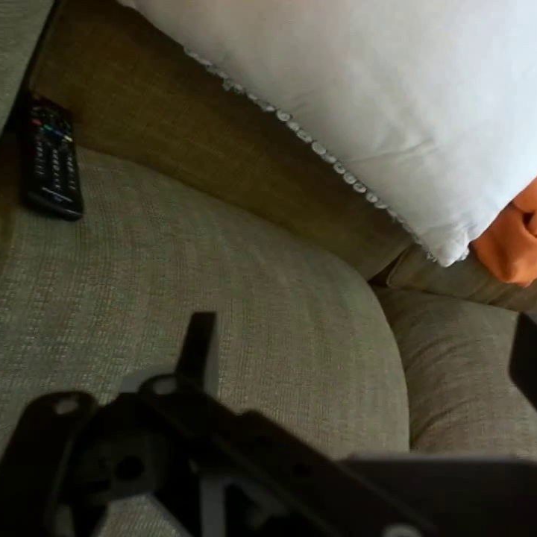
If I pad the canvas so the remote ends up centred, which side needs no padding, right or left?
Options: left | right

right

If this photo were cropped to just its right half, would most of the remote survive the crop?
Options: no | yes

no

